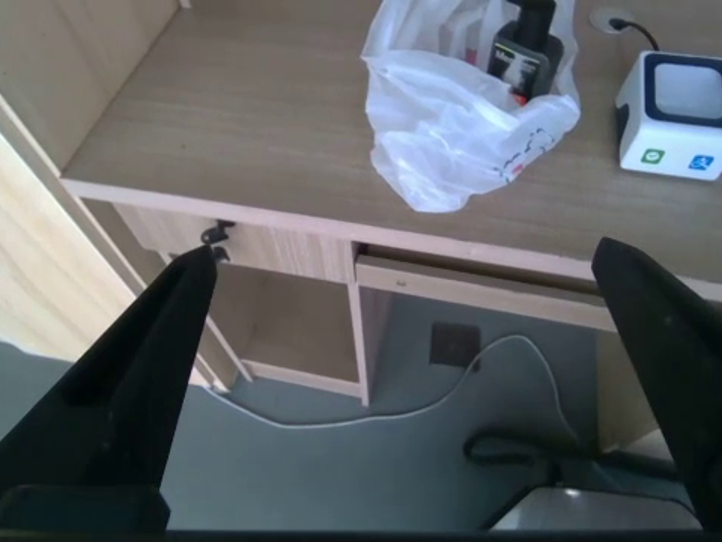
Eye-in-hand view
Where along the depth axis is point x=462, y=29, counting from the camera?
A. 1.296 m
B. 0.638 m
B. 0.638 m
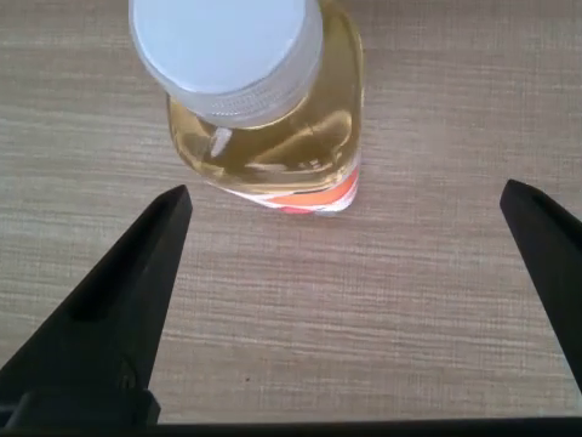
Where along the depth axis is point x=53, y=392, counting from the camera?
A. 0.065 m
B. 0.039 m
A. 0.065 m
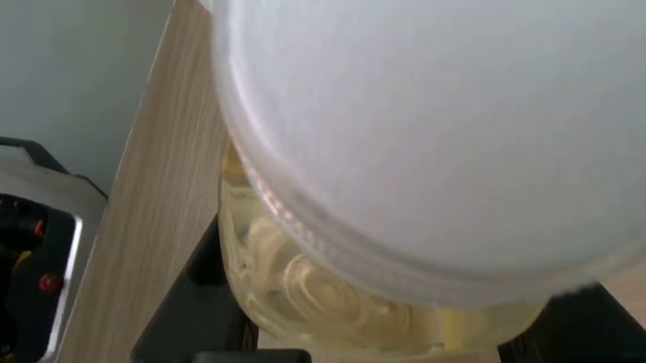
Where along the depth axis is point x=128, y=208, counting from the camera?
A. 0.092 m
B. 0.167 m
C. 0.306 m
C. 0.306 m
